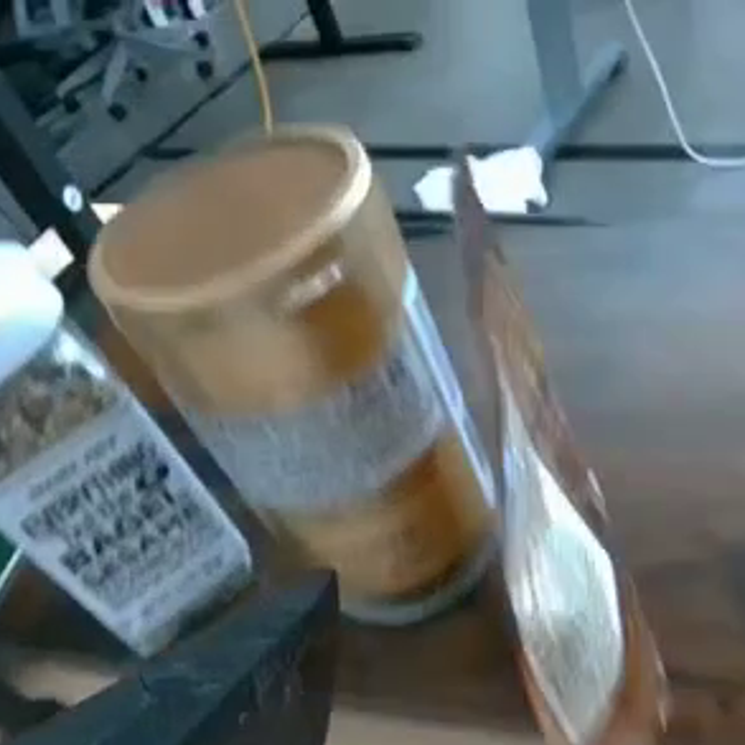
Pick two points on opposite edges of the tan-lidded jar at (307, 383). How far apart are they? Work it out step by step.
Real size ≈ 12.3 cm
Endpoints: (200, 155), (418, 618)
Size in the image = √((418 − 200)² + (618 − 155)²) = 512 px
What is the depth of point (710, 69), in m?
2.262
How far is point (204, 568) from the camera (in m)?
0.228
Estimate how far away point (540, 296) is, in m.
0.302
